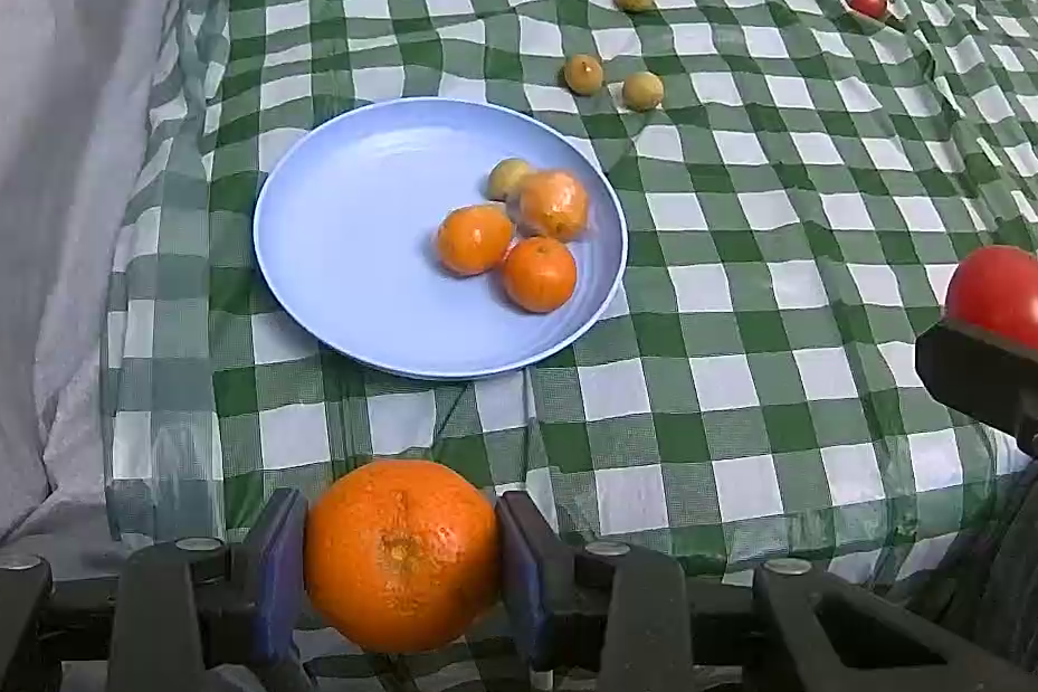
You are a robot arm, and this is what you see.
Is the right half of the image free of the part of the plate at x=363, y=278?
Yes
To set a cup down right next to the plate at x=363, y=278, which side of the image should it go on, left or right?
Left
